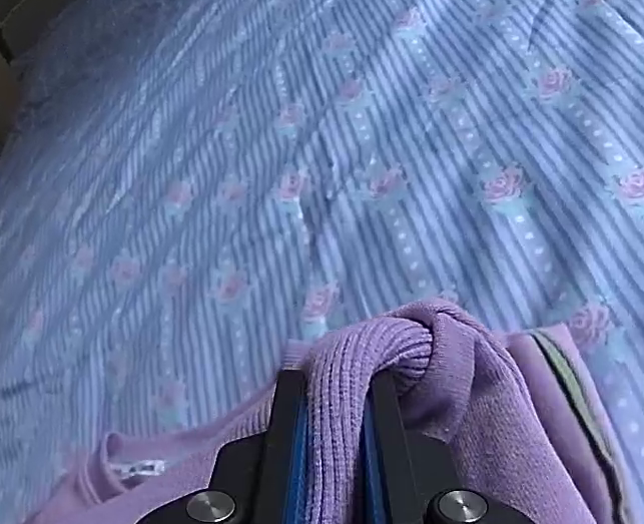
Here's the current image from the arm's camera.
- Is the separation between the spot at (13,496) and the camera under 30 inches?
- yes
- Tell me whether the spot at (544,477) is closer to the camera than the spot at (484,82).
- yes
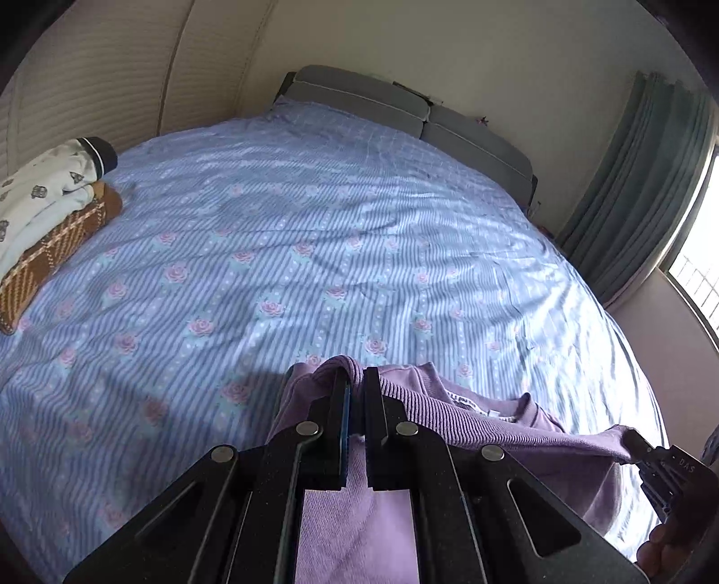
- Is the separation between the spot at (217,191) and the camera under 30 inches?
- yes
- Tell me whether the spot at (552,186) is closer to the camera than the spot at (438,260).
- no
